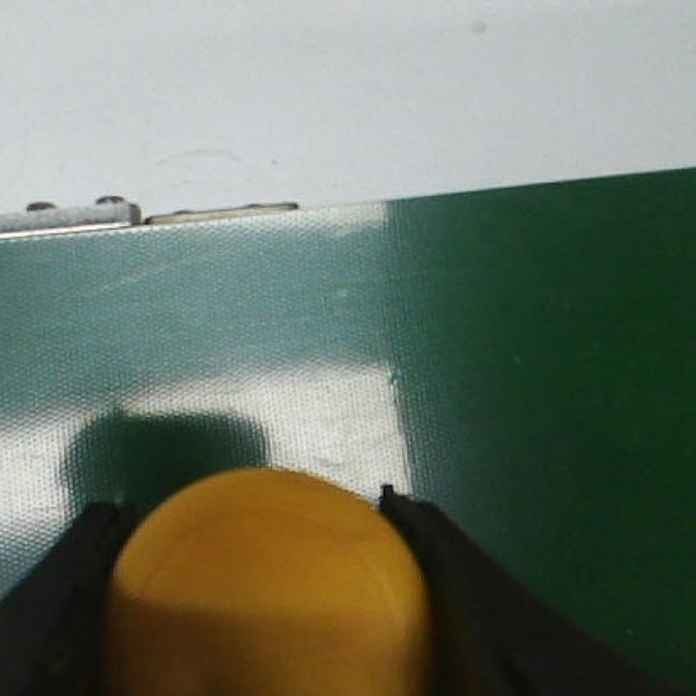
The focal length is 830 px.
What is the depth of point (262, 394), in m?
0.169
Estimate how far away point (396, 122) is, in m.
0.251
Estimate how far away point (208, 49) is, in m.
0.250
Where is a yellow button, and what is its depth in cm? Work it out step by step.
Pixel: (269, 612)
Endpoints: (105, 639), (429, 639)
Size in the image = 429 - 105 = 324 px
Actual size ≈ 3.9 cm
Distance from the camera = focal length × actual size / size in the image = 830 × 3.9 / 324 = 10.0 cm
